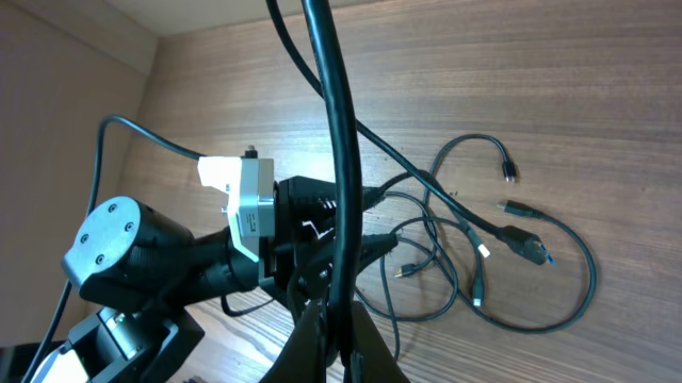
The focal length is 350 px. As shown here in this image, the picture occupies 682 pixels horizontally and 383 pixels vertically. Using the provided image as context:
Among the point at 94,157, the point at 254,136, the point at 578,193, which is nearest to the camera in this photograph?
the point at 578,193

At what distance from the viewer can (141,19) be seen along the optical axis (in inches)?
33.26

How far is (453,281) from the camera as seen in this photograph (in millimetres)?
461

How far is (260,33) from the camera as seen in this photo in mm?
731

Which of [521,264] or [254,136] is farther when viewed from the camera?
[254,136]

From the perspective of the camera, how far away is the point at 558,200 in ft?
1.39

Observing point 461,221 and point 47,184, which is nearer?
point 461,221

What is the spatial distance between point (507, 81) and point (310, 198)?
14.11 inches

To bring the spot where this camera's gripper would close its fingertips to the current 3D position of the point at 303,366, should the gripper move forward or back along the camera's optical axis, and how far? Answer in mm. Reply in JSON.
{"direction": "back", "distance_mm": 35}

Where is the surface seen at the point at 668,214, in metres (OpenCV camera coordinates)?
(0.361, 0.026, 0.374)

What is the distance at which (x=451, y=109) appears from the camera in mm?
508

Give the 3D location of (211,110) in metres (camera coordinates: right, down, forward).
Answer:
(-0.277, -0.177, 0.758)

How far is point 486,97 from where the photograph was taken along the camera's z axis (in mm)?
487

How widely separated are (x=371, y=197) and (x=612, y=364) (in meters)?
0.33

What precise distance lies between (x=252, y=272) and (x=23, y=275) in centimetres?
77.0

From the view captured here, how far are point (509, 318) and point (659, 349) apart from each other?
0.456 feet

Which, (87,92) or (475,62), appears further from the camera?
(87,92)

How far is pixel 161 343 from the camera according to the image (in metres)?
0.27

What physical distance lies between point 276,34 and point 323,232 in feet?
1.80

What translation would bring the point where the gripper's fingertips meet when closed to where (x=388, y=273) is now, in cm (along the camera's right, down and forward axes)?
(7.5, 8.7, 41.0)

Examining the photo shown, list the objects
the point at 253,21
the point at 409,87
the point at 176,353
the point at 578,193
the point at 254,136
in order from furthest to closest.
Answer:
the point at 253,21
the point at 254,136
the point at 409,87
the point at 578,193
the point at 176,353

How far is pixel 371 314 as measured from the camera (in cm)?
50.6

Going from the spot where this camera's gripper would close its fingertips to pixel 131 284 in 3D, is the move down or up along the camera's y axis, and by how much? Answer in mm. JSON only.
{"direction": "down", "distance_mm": 34}

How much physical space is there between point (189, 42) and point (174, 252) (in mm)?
756

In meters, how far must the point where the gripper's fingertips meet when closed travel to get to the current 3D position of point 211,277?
0.22

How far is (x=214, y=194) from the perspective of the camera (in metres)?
0.70

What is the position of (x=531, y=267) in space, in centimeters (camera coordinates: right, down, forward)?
(23.9, 9.5, 42.4)
